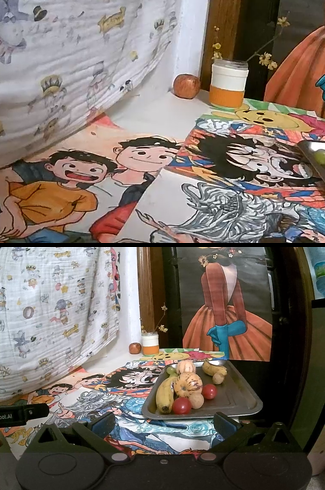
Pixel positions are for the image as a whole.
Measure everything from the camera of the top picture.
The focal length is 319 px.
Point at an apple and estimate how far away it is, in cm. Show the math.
Pixel: (186, 85)
Edge pixels: (173, 84), (200, 88)
Size in the image = √((200 − 173)² + (88 − 84)²) = 27 px
Physical size ≈ 6.6 cm
Distance from the camera = focal length × physical size ÷ size in the image = 319 × 6.6 ÷ 27 = 78.0 cm
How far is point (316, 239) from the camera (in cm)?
25.4
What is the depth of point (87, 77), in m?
0.364
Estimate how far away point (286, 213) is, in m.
0.301
